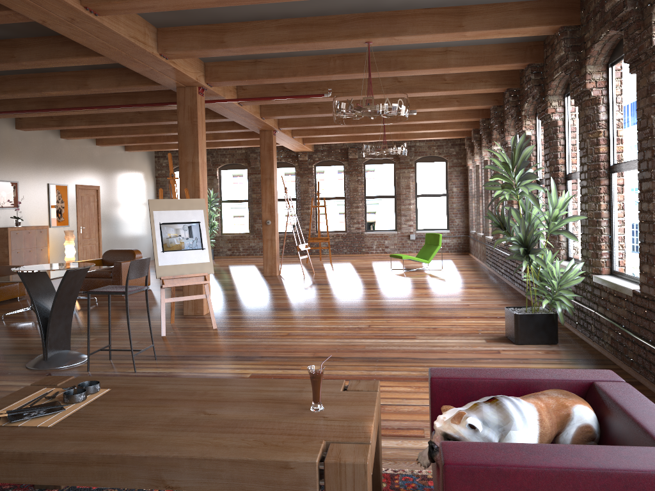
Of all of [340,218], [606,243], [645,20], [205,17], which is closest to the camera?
[645,20]

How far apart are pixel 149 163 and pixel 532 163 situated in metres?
12.1

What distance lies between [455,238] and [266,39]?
449 inches

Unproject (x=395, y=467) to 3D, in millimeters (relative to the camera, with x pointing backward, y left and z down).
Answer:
(-3028, -364, 1328)

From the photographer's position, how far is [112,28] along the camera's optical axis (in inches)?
203

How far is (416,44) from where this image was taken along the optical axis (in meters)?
6.98

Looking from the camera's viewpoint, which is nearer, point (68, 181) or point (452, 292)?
point (452, 292)

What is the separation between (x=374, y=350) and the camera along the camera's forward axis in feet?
18.1

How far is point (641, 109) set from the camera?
167 inches

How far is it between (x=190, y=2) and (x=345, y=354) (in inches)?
135

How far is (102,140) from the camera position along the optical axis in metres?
14.0

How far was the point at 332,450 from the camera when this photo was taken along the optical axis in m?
1.97

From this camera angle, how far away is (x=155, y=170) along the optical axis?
1735cm

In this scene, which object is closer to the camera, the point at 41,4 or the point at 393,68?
the point at 41,4

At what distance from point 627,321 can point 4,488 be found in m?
4.48

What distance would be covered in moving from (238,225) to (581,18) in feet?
42.7

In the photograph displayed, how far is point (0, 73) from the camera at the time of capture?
310 inches

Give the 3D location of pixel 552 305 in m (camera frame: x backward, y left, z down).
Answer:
(-5.61, -2.22, 0.85)

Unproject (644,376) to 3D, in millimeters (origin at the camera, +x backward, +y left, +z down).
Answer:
(-4320, -2417, 1202)

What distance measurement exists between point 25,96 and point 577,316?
780 centimetres

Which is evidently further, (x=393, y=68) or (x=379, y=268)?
(x=379, y=268)

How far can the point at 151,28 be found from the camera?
597cm

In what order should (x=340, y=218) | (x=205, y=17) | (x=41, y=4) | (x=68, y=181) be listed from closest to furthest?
(x=41, y=4) → (x=205, y=17) → (x=68, y=181) → (x=340, y=218)
